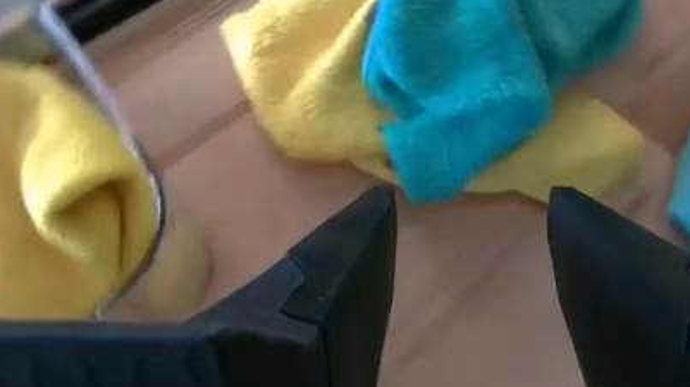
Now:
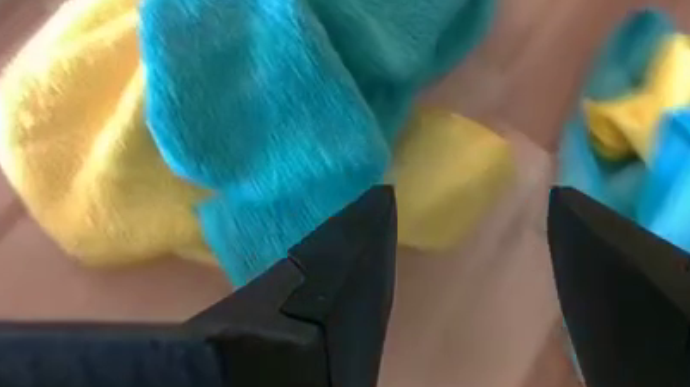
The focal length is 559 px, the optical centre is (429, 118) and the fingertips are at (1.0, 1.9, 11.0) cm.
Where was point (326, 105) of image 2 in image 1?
[509, 51]
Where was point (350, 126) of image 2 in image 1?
[524, 72]
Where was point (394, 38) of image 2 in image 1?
[558, 25]
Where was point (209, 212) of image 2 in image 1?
[392, 128]
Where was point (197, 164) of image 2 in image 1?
[409, 75]
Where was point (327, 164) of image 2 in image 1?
[505, 95]
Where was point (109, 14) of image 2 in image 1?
out of view
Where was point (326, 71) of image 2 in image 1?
[512, 26]
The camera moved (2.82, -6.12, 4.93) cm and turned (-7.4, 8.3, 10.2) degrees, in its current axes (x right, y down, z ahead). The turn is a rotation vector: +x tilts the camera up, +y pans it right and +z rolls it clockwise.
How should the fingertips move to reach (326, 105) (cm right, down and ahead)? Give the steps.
Same point in image 1: (509, 51)
Lens distortion: small
Corrected for the turn = (509, 51) rotated by (7.4, -8.3, -10.2) degrees = (409, -29)
Shift in y = -29 − 105 = -134 px
Pixels from centre = -29 − 118 = -147 px
Depth = (focal length × move down − pixels from centre × move ahead) ÷ shift = (559 × (-6.12) − (-147) × 4.93) ÷ (-134) = (-3421.08 − (-724.71)) ÷ (-134) = -2696.37 ÷ (-134) = 20.1 cm
Right of the camera = (x − centre x) × depth ÷ focal length = (326 − 429) × 20.1 ÷ 559 = -3.7 cm
Down from the camera = (y − centre y) × depth ÷ focal length = (105 − 118) × 20.1 ÷ 559 = -0.5 cm
Offset = (right, down, depth) − fingertips = (-3.7, -0.5, 20.1) − (1.0, 1.9, 11.0) = (-4.7, -2.4, 9.1) cm
Would the fingertips close on that exact spot? no
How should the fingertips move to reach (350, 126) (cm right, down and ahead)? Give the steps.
Same point in image 1: (524, 72)
Lens distortion: small
Corrected for the turn = (524, 72) rotated by (7.4, -8.3, -10.2) degrees = (427, -10)
Shift in y = -10 − 126 = -136 px
Pixels from centre = -10 − 118 = -128 px
Depth = (focal length × move down − pixels from centre × move ahead) ÷ shift = (559 × (-6.12) − (-128) × 4.93) ÷ (-136) = (-3421.08 − (-631.04)) ÷ (-136) = -2790.04 ÷ (-136) = 20.5 cm
Right of the camera = (x − centre x) × depth ÷ focal length = (350 − 429) × 20.5 ÷ 559 = -2.9 cm
Down from the camera = (y − centre y) × depth ÷ focal length = (126 − 118) × 20.5 ÷ 559 = 0.3 cm
Offset = (right, down, depth) − fingertips = (-2.9, 0.3, 20.5) − (1.0, 1.9, 11.0) = (-3.9, -1.6, 9.5) cm
Would the fingertips close on that exact spot? no
